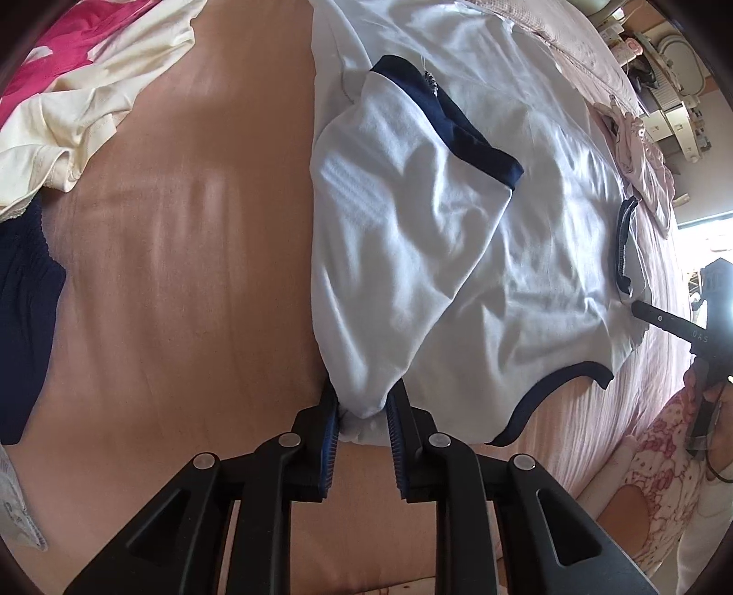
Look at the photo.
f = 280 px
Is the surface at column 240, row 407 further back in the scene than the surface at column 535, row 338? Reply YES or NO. NO
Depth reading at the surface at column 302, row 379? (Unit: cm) 14.6
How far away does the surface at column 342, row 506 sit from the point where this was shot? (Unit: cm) 14.8
